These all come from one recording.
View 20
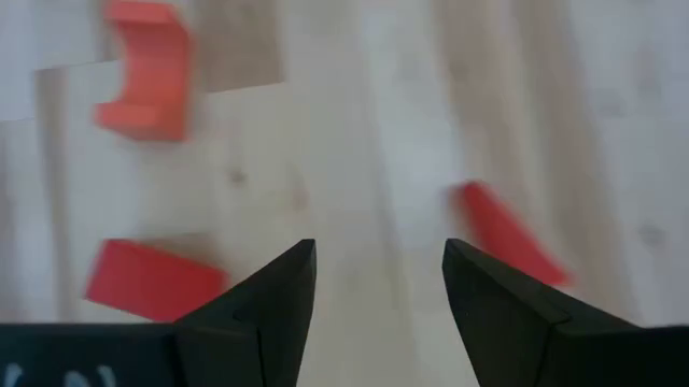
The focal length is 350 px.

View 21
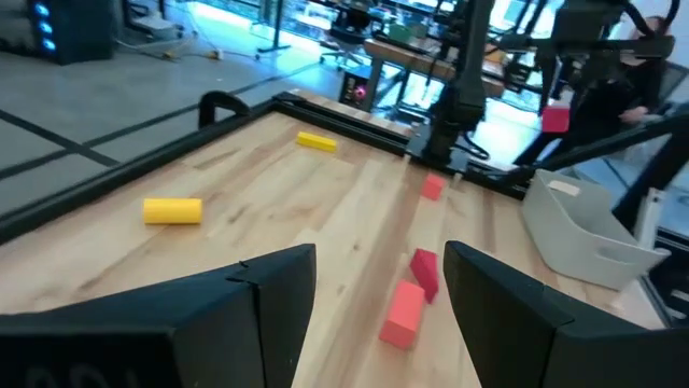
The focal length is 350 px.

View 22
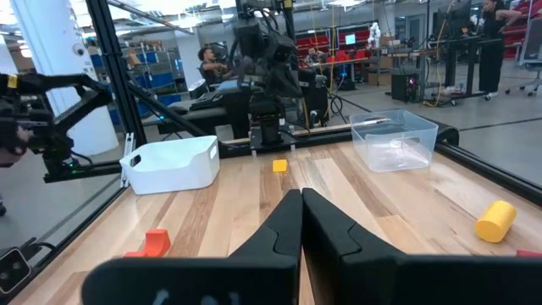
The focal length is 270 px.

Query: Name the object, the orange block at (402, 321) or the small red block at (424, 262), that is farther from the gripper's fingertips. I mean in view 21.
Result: small red block
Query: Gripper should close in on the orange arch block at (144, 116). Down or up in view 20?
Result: up
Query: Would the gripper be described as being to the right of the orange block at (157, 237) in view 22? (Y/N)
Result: Y.
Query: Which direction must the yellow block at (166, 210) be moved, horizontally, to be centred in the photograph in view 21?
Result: right
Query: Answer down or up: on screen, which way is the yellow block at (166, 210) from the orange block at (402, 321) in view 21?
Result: up
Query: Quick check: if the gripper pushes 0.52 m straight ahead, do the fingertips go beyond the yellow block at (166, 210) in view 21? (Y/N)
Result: Y.
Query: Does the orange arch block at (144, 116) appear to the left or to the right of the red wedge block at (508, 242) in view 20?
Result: left
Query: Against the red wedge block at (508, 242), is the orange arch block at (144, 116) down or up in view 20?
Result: up
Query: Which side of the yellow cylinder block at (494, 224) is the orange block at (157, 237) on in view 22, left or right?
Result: left
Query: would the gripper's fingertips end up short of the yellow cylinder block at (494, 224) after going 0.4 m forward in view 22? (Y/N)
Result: N.
